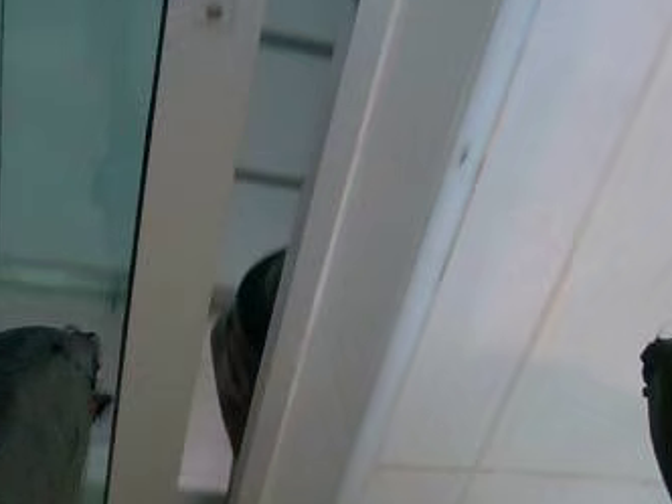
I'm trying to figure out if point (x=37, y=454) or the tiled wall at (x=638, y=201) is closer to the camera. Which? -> Point (x=37, y=454).
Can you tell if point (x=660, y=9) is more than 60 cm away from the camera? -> No.
